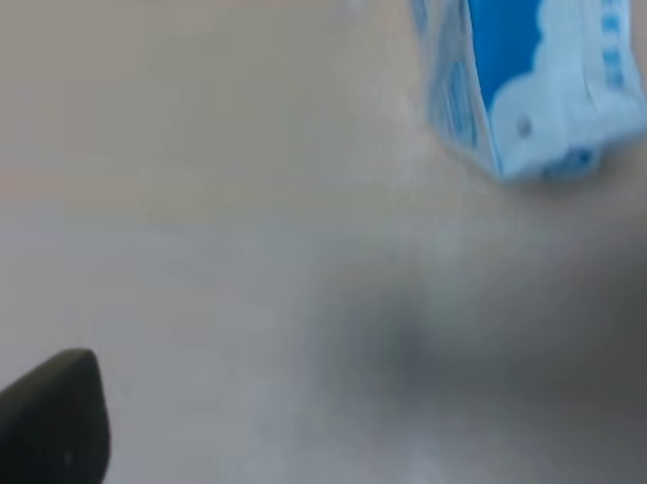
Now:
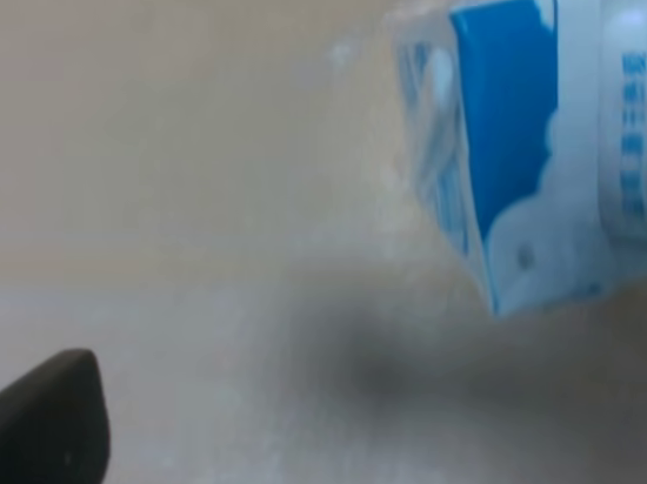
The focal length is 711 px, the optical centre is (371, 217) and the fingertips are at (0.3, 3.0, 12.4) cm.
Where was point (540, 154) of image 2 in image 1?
[533, 35]
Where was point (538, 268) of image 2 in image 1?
[535, 134]
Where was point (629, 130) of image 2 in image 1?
[607, 11]
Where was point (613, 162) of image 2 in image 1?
[595, 39]
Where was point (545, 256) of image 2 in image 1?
[541, 124]
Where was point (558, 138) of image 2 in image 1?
[547, 18]
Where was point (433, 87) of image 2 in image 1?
out of view
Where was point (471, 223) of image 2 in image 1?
[477, 109]
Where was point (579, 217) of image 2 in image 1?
[568, 86]
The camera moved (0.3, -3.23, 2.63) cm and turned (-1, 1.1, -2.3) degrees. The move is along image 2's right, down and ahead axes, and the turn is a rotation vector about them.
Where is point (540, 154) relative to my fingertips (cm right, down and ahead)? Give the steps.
In image 1: (533, 35)
Lens distortion: small
With the camera's turn undone = (533, 35) rotated by (1, -1.1, 2.3) degrees = (527, 29)
Parallax in y = 29 - 154 = -125 px
Pixels from centre = 29 - 217 = -188 px
Depth = (focal length × move down - pixels from centre × move ahead) / parallax = (711 × (-3.23) - (-188) × 2.63) / (-125) = (-2296.53 - (-494.44)) / (-125) = -1802.09 / (-125) = 14.4 cm
Right of the camera = (x - centre x) × depth / focal length = (540 - 371) × 14.4 / 711 = 3.4 cm
Down from the camera = (y - centre y) × depth / focal length = (154 - 217) × 14.4 / 711 = -1.3 cm
Offset = (right, down, depth) - fingertips = (3.4, -1.3, 14.4) - (0.3, 3.0, 12.4) = (3.1, -4.3, 2.0) cm
If I closed now, would that point be between the fingertips? no
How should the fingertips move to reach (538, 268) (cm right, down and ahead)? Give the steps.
In image 1: (535, 134)
Lens distortion: small
With the camera's turn undone = (535, 134) rotated by (1, -1.1, 2.3) degrees = (524, 128)
Parallax in y = 128 - 268 = -140 px
Pixels from centre = 128 - 217 = -89 px
Depth = (focal length × move down - pixels from centre × move ahead) / parallax = (711 × (-3.23) - (-89) × 2.63) / (-140) = (-2296.53 - (-234.07)) / (-140) = -2062.46 / (-140) = 14.7 cm
Right of the camera = (x - centre x) × depth / focal length = (538 - 371) × 14.7 / 711 = 3.5 cm
Down from the camera = (y - centre y) × depth / focal length = (268 - 217) × 14.7 / 711 = 1.1 cm
Offset = (right, down, depth) - fingertips = (3.5, 1.1, 14.7) - (0.3, 3.0, 12.4) = (3.2, -1.9, 2.3) cm
If I closed now, would that point be between the fingertips? no
